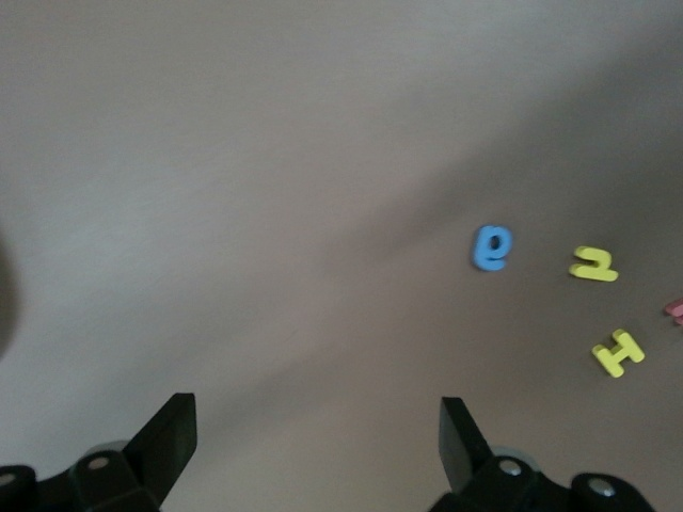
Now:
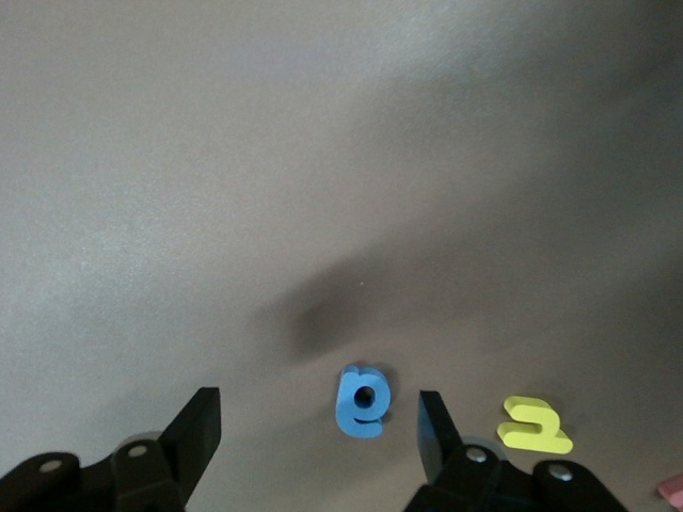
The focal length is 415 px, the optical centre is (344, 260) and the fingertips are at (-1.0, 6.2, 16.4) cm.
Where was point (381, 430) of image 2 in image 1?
[505, 265]
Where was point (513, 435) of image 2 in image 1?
[581, 269]
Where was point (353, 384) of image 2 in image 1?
[489, 234]
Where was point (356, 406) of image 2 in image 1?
[490, 249]
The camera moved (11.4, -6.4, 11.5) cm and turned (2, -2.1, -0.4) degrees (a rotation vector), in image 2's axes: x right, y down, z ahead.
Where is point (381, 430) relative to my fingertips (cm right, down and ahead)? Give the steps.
In image 1: (505, 265)
Lens distortion: small
Corrected for the turn = (505, 265) rotated by (-2, 2.1, 0.4) degrees = (523, 281)
Parallax in y = 281 − 430 = -149 px
Pixels from centre = 281 − 260 = 21 px
Depth = (focal length × move down − pixels from centre × move ahead) / parallax = (415 × (-6.4) − 21 × 11.5) / (-149) = (-2656 − 241.5) / (-149) = -2897.5 / (-149) = 19.4 cm
Right of the camera = (x − centre x) × depth / focal length = (381 − 344) × 19.4 / 415 = 1.7 cm
Down from the camera = (y − centre y) × depth / focal length = (430 − 260) × 19.4 / 415 = 7.9 cm
Offset = (right, down, depth) − fingertips = (1.7, 7.9, 19.4) − (-1.0, 6.2, 16.4) = (2.7, 1.7, 3.0) cm
Between the fingers? no
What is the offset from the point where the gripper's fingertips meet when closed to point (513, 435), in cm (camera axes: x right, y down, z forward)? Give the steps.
In image 1: (581, 269)
Lens distortion: small
Corrected for the turn = (581, 269) rotated by (-2, 2.1, 0.4) degrees = (602, 286)
Parallax in y = 286 − 435 = -149 px
Pixels from centre = 286 − 260 = 26 px
Depth = (focal length × move down − pixels from centre × move ahead) / parallax = (415 × (-6.4) − 26 × 11.5) / (-149) = (-2656 − 299) / (-149) = -2955 / (-149) = 19.8 cm
Right of the camera = (x − centre x) × depth / focal length = (513 − 344) × 19.8 / 415 = 8.1 cm
Down from the camera = (y − centre y) × depth / focal length = (435 − 260) × 19.8 / 415 = 8.3 cm
Offset = (right, down, depth) − fingertips = (8.1, 8.3, 19.8) − (-1.0, 6.2, 16.4) = (9.1, 2.1, 3.4) cm
Between the fingers? no
